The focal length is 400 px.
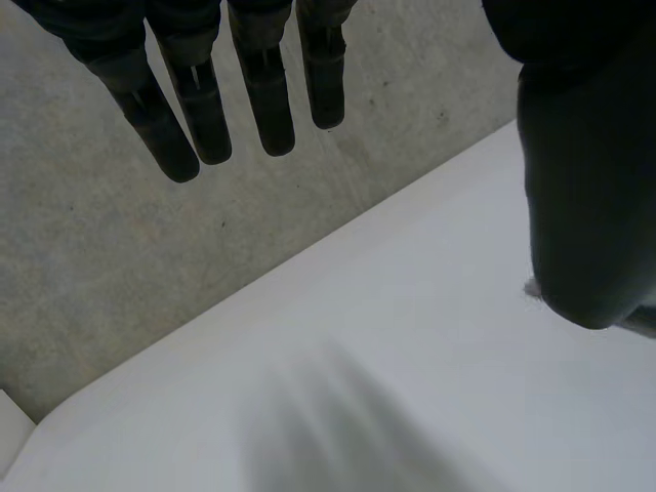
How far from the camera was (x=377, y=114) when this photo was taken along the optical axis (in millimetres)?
669

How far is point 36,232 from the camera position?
0.526m

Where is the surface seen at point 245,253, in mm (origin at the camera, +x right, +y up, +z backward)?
(-130, -7, -625)

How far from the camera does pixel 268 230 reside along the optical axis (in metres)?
0.633

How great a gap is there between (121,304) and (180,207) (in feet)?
0.537

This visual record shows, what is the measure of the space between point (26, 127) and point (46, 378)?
340 millimetres

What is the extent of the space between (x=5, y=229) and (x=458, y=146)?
70.7cm

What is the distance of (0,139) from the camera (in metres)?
0.499

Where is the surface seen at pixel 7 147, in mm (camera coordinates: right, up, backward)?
(-405, 129, -502)

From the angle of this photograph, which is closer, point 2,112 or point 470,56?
point 2,112

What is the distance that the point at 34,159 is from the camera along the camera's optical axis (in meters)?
0.513

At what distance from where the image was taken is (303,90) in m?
0.619

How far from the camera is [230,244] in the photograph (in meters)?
0.615

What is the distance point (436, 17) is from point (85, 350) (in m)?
0.763

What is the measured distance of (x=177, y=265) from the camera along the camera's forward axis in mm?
594

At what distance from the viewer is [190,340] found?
0.541 meters

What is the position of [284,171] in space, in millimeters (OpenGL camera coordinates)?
(-70, 122, -629)

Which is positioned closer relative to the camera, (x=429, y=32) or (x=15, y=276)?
(x=15, y=276)

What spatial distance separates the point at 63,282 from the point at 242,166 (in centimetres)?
29.5

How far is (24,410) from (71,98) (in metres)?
0.428
